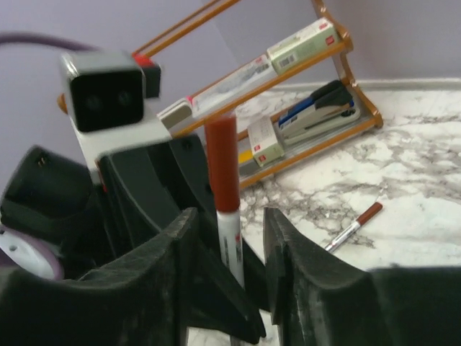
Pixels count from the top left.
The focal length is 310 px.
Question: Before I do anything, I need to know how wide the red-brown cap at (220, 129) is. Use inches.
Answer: 0.4

